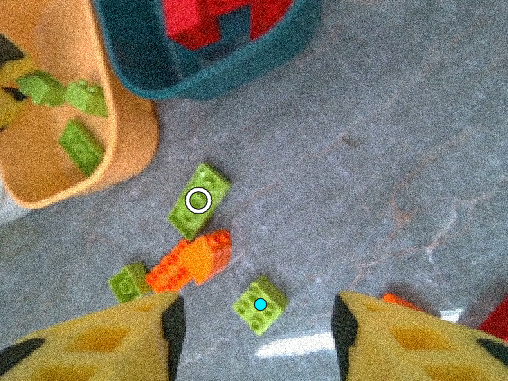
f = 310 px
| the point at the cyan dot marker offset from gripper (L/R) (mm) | right: 2 |
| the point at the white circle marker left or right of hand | left |
